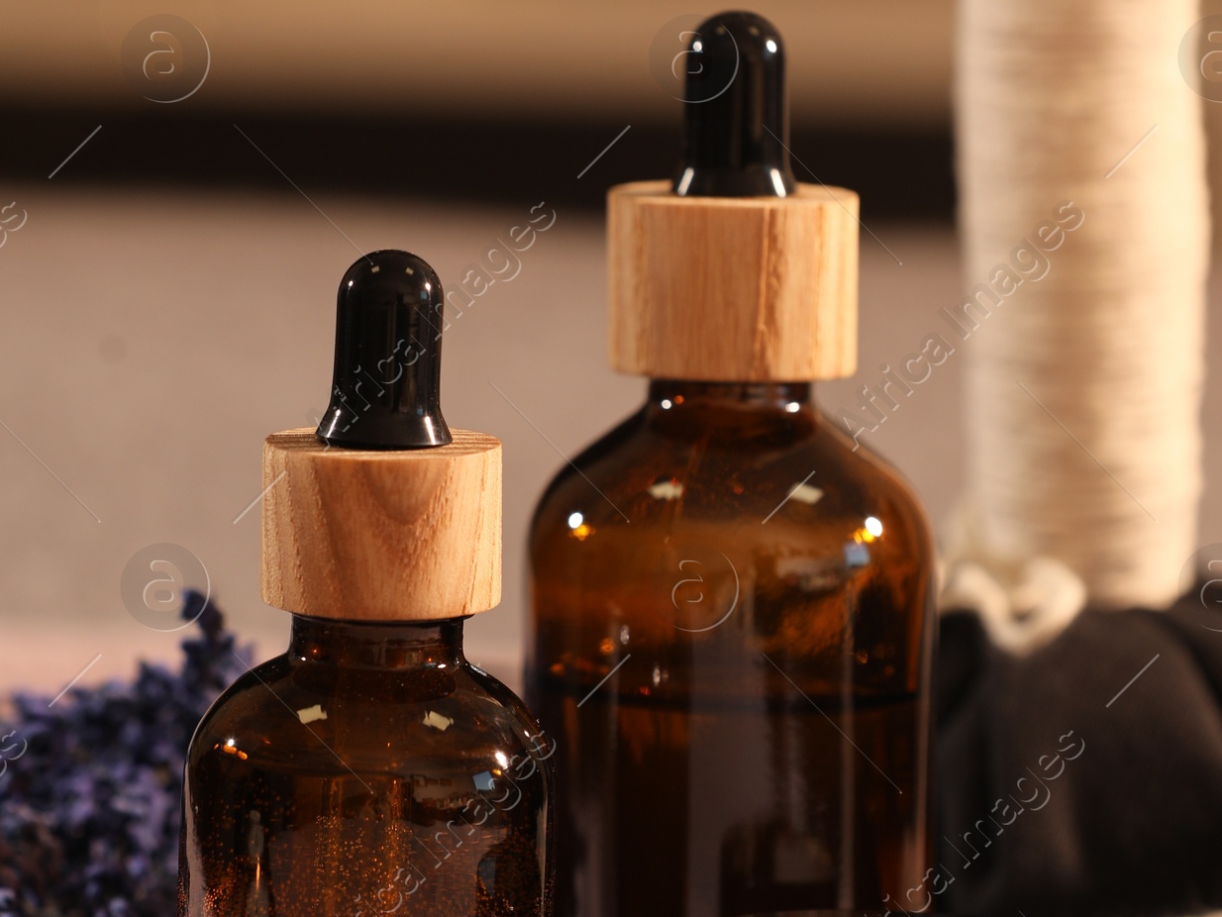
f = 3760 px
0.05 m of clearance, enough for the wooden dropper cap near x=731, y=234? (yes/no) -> yes
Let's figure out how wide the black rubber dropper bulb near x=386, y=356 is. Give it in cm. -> 1.1 cm
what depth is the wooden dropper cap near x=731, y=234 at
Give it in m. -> 0.446 m
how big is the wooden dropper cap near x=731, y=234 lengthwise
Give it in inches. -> 1.7 in
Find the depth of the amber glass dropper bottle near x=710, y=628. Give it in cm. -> 44.8 cm
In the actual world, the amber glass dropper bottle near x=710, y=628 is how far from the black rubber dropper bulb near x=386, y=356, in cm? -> 6.3 cm
